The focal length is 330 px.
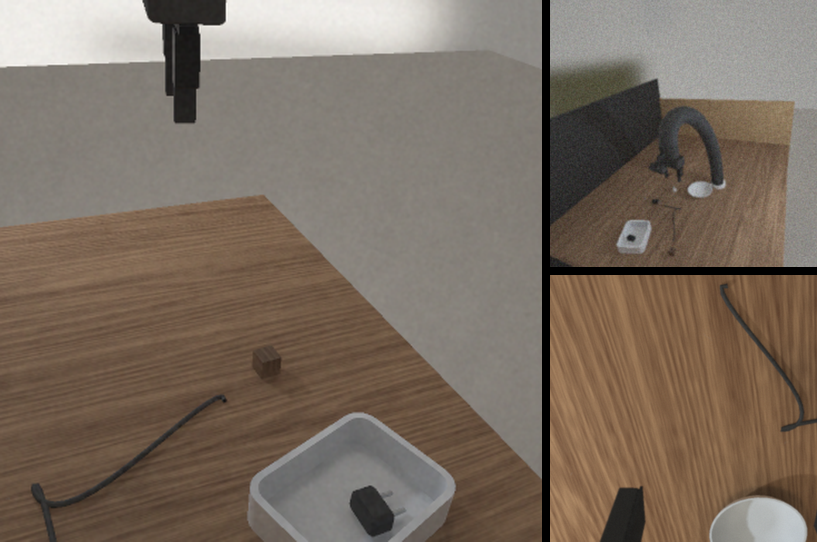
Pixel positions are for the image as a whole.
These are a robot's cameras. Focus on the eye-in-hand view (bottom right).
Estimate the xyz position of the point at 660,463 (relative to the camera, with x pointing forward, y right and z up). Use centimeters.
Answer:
(47.1, -3.2, -7.7)

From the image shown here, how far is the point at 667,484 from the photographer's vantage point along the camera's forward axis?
48.5 cm

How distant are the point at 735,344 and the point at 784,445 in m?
0.155

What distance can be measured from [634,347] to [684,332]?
6.3 centimetres

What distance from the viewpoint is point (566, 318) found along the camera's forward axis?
39.2cm

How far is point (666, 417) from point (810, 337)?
0.201 meters

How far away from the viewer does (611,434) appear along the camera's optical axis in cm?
45.6

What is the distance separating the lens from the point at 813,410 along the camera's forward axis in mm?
420

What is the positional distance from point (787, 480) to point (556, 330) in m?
0.361

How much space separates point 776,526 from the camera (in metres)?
0.500

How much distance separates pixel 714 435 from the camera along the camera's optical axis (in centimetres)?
44.5

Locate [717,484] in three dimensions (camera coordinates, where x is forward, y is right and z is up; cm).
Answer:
(48.0, 4.9, -10.9)

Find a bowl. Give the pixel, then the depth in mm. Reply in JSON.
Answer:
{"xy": [758, 522], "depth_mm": 499}

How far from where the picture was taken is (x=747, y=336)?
38.7cm

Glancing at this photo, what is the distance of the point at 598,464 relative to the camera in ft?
1.568
